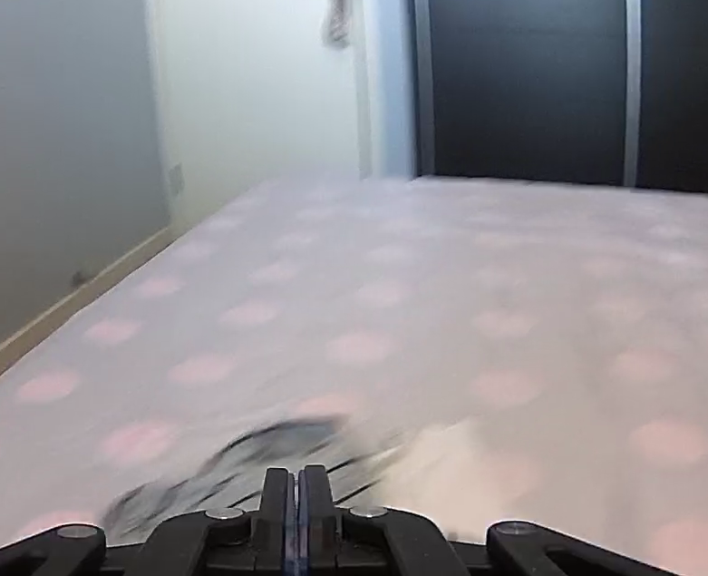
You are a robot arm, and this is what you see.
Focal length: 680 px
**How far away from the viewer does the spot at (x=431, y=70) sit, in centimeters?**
230.0 centimeters.

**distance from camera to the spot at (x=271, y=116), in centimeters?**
240.8 centimeters.

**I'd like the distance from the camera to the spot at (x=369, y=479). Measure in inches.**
19.8 inches.

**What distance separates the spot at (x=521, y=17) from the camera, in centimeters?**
215.6 centimeters.

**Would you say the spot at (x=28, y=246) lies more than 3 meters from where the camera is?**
No.

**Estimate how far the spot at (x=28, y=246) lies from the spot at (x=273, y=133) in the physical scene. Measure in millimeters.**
1001 millimeters.

